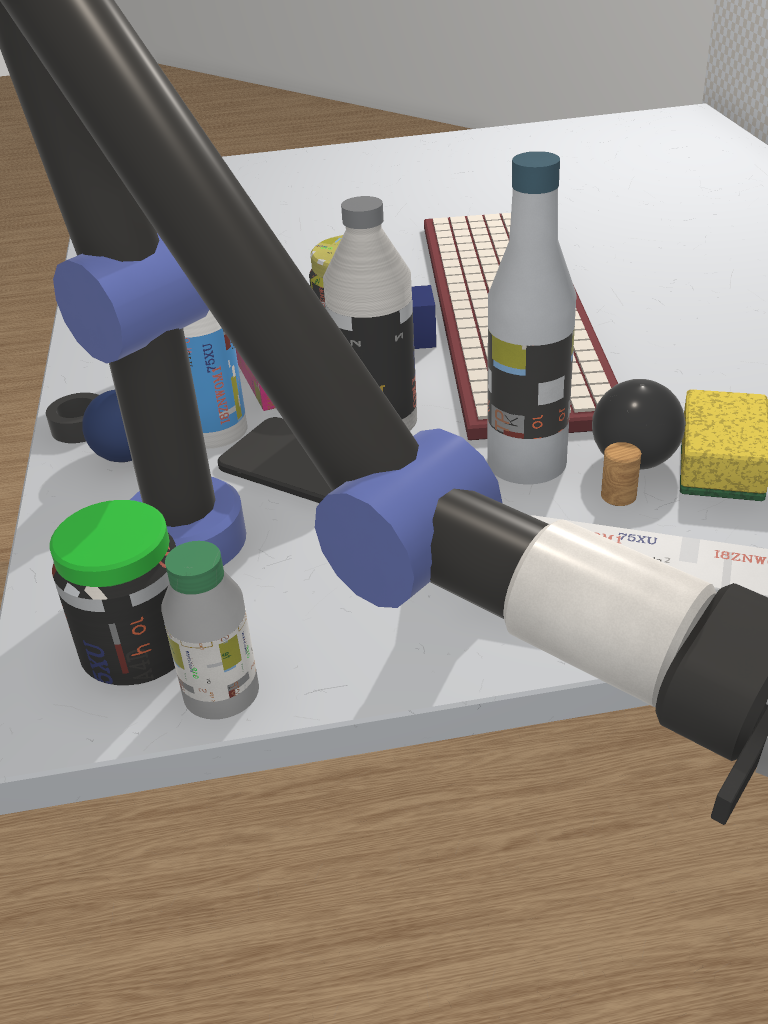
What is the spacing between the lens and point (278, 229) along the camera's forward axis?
1.21 m

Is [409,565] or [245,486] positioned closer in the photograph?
[409,565]

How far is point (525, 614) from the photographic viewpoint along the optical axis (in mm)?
458

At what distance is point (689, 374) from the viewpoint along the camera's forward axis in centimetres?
89.5

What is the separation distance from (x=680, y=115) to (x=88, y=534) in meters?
1.17

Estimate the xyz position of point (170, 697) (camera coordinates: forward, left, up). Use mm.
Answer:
(628, 127, -111)

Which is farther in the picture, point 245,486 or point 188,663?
point 245,486

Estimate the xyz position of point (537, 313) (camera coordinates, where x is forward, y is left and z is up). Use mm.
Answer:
(698, -102, 131)

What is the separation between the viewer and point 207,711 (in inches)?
23.97

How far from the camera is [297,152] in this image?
4.654 ft

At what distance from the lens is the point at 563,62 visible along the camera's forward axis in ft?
10.89

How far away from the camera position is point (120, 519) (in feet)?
2.02

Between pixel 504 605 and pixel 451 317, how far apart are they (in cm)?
55.3

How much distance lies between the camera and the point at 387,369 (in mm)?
802

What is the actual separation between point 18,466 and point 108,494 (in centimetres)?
141.9

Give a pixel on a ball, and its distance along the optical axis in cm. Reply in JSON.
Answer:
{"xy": [640, 420], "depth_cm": 74.3}

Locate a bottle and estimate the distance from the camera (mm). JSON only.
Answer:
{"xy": [374, 302], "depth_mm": 767}

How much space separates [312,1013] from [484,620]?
731 millimetres

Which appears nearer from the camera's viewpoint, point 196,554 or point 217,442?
point 196,554
